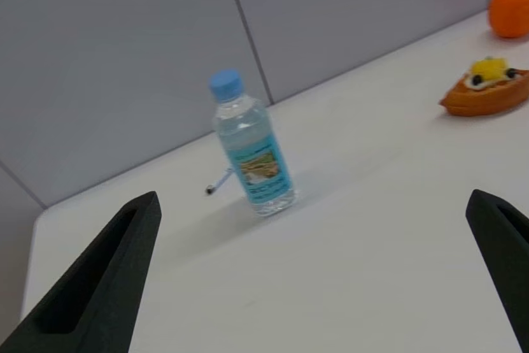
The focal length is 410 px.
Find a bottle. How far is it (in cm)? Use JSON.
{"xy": [244, 130], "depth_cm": 41.4}
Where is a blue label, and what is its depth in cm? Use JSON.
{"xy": [258, 162], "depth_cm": 44.5}
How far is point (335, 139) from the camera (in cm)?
56.5
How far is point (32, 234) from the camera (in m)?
0.667
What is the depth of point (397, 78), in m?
0.621
